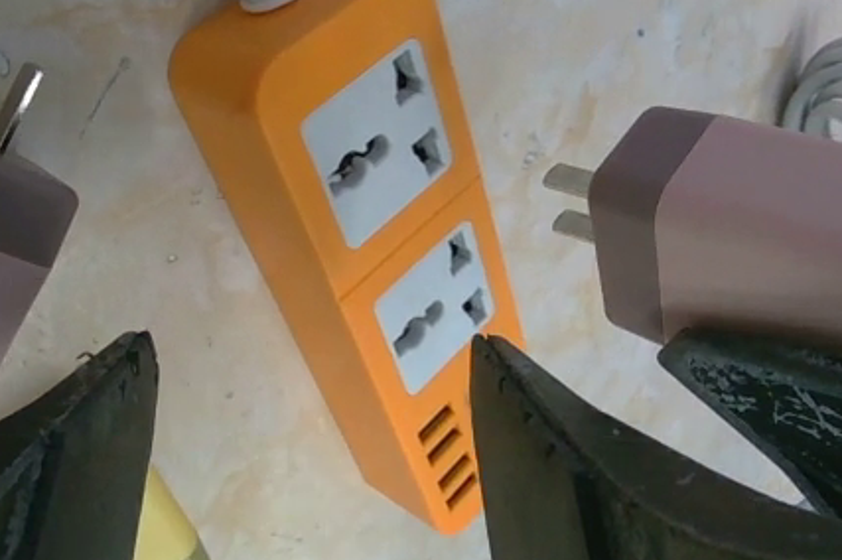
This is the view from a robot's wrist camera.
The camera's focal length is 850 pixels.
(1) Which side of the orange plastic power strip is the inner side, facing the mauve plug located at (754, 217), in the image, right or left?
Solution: right
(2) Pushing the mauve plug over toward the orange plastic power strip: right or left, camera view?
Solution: left
